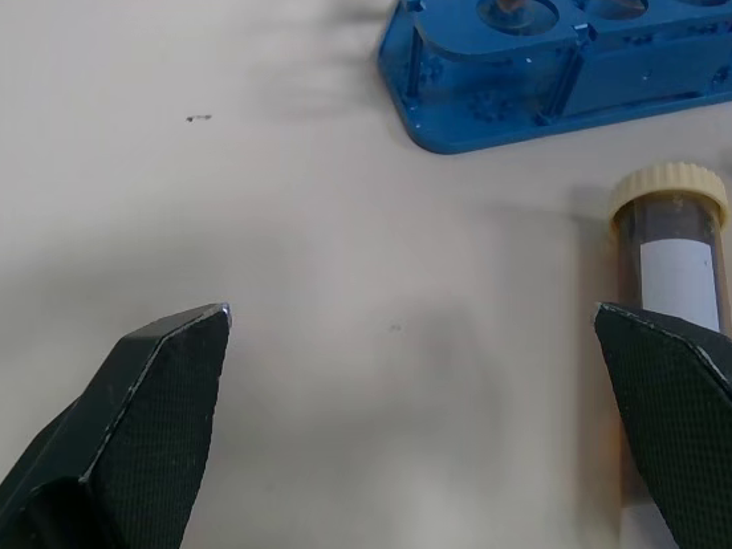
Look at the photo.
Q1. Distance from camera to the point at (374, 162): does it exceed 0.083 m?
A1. yes

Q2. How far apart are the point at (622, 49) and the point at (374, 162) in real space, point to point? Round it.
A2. 0.10 m

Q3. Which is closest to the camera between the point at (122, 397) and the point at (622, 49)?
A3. the point at (122, 397)

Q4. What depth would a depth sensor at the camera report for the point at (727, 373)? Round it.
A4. 0.07 m

